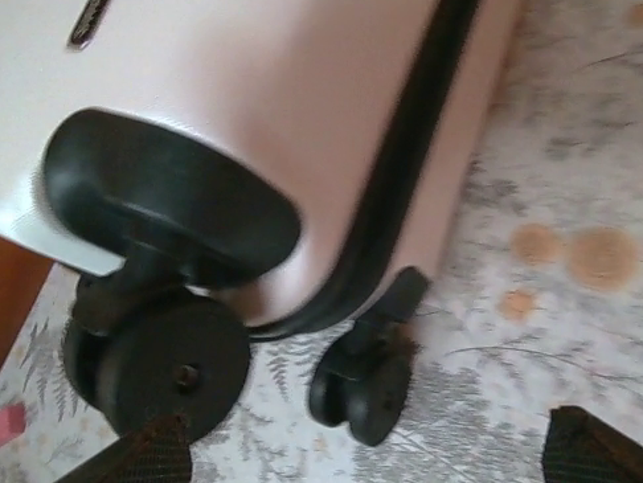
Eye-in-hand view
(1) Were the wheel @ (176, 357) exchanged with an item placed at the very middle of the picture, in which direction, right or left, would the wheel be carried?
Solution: right
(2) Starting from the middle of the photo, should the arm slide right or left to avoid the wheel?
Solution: right
